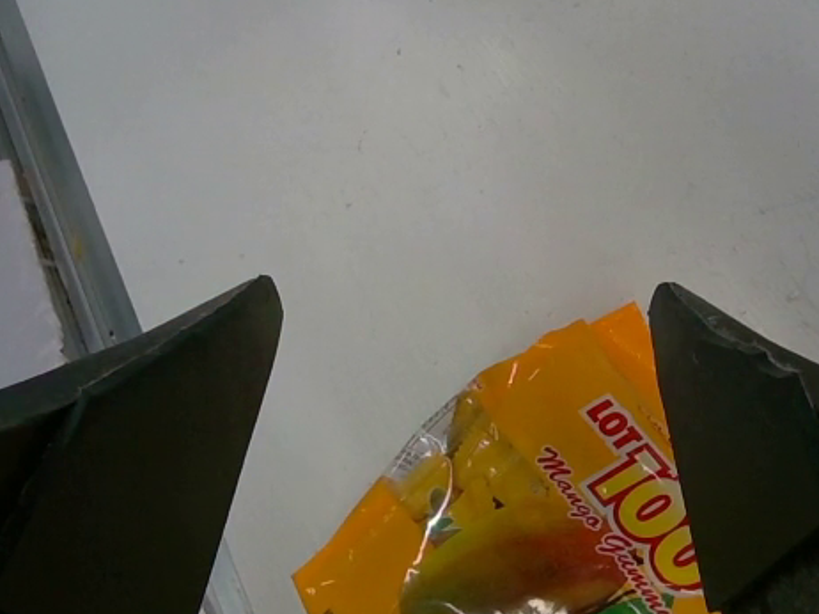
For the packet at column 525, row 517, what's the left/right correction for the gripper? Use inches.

right: 0.7

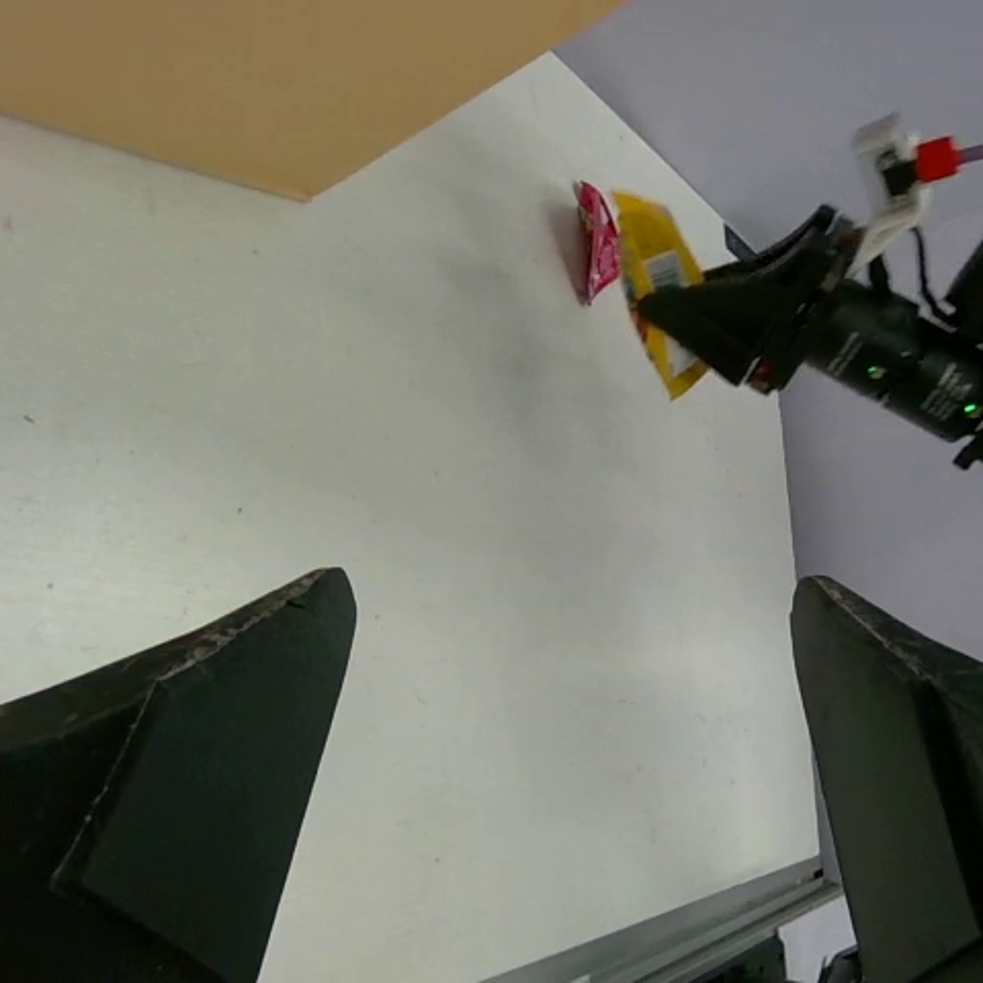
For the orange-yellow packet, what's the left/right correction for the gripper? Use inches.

right: 1.6

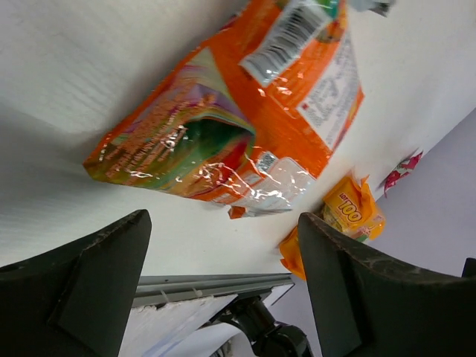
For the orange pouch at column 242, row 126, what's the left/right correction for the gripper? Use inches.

right: 0.4

